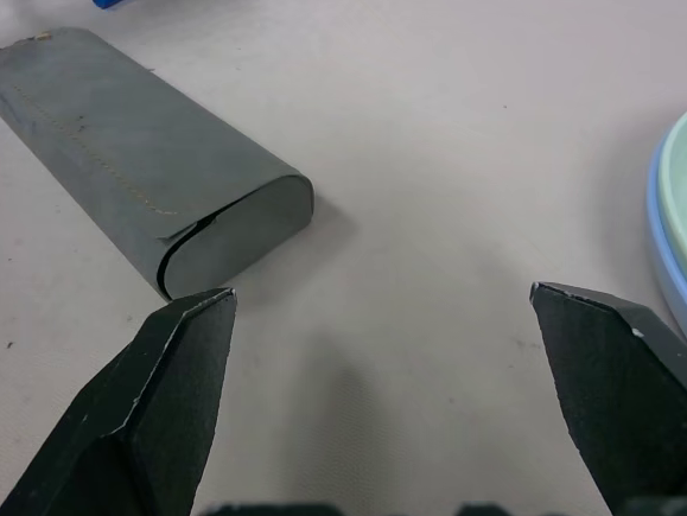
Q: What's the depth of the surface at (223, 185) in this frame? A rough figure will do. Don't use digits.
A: five inches
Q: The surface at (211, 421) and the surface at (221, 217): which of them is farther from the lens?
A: the surface at (221, 217)
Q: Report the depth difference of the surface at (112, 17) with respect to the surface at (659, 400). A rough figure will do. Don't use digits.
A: eight inches
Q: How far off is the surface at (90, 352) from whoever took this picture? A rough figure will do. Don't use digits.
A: five inches
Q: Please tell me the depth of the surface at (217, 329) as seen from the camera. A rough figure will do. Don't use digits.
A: four inches
